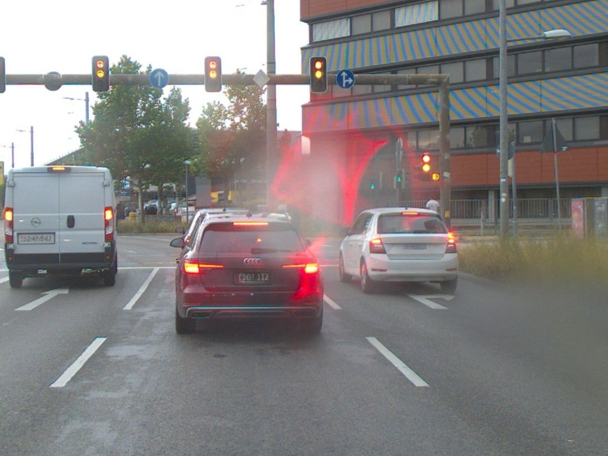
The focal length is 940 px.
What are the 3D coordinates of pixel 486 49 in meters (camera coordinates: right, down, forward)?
(11.26, -10.54, 58.54)

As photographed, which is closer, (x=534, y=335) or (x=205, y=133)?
(x=534, y=335)

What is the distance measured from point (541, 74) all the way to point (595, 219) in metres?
36.4

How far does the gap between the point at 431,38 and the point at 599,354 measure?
5306cm

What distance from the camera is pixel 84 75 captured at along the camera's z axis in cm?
2854

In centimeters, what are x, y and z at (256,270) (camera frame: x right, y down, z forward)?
(-54, 46, 1062)

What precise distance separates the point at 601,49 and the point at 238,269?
158 ft

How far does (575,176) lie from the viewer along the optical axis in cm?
5495

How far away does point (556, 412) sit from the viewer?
7.18 meters

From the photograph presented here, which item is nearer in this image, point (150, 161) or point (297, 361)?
point (297, 361)

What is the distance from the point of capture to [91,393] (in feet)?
24.6

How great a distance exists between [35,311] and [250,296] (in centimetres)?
423

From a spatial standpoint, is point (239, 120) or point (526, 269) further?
point (239, 120)

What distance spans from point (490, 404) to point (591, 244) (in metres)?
10.9

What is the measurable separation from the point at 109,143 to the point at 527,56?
90.8 feet

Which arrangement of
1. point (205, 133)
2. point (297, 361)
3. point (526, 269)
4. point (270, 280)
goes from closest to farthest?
point (297, 361) < point (270, 280) < point (526, 269) < point (205, 133)

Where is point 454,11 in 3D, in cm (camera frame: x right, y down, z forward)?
(962, -1323, 6065)

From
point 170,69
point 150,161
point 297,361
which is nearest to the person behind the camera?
point 297,361

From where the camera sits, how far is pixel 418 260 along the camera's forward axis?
16.2 metres

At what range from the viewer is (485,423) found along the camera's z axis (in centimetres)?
693

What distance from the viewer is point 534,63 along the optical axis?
6414 cm

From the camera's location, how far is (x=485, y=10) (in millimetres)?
58829

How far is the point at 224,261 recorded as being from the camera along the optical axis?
416 inches
